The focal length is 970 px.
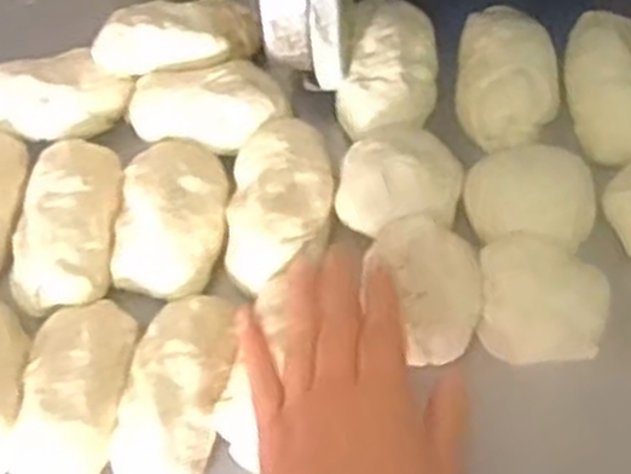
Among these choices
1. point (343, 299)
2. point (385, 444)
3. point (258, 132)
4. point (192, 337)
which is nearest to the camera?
point (385, 444)

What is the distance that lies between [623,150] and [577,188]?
5.0 centimetres

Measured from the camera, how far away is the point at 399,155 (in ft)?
1.712

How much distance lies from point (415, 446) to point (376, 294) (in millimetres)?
77

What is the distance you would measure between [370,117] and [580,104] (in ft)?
0.403

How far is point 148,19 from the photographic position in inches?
22.82

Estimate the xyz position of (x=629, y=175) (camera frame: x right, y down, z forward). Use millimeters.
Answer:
(172, -33, 512)

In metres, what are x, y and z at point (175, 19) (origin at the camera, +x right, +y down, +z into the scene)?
(-0.081, -0.128, 0.580)

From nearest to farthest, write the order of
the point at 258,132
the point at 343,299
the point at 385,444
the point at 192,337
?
the point at 385,444
the point at 343,299
the point at 192,337
the point at 258,132

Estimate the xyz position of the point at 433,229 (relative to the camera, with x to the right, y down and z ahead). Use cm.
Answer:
(6.1, -0.4, 49.9)

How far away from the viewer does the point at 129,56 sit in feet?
1.912

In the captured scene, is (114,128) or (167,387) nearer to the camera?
(167,387)

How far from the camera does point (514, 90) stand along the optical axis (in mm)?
538

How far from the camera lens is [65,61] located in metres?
0.586

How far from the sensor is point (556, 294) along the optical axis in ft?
1.588

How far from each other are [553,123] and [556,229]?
0.079m

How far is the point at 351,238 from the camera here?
0.540m

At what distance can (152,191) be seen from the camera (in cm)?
54.0

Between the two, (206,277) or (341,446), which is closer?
(341,446)

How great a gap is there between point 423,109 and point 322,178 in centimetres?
7.4

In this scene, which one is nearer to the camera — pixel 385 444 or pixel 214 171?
pixel 385 444

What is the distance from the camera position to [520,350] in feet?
1.588

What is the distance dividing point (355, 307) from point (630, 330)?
0.497ft
